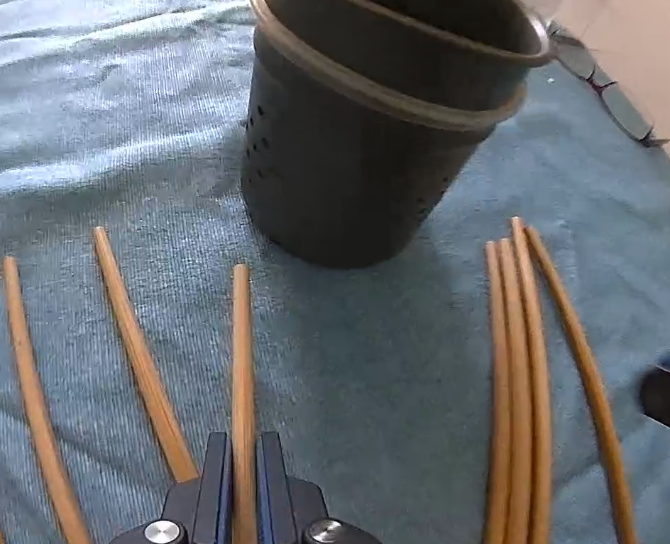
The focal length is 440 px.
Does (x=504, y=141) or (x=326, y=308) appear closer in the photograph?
(x=326, y=308)

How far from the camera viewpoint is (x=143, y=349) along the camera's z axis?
126 millimetres

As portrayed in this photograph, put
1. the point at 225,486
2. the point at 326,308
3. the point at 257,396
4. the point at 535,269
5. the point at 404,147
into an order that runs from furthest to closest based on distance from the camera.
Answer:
the point at 535,269 > the point at 326,308 > the point at 257,396 > the point at 404,147 > the point at 225,486

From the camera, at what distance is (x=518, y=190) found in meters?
0.21

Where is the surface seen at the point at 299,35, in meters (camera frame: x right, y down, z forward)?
(-0.005, -0.055, 0.091)

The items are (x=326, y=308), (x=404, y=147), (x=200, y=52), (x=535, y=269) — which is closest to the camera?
(x=404, y=147)

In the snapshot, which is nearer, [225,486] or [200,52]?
[225,486]

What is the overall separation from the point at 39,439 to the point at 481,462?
0.15 m

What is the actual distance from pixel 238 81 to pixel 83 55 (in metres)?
0.10

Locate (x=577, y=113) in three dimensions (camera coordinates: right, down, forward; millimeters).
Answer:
(194, -128, 289)

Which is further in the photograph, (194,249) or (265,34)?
(194,249)

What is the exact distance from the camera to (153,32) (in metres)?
0.22

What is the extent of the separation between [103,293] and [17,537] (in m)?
0.09

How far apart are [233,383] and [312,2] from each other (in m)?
0.11

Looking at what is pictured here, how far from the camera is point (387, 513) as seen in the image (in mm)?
124

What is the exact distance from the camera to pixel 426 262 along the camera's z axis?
17.6 centimetres

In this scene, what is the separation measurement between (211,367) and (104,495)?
2.12 inches

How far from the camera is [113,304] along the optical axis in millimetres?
131

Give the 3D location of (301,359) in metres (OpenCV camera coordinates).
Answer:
(-0.011, 0.029, 0.142)

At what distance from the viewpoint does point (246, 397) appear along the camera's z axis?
0.13 metres

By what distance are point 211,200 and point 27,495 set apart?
126 mm

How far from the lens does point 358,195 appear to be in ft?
0.42

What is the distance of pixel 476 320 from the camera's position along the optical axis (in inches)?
6.61
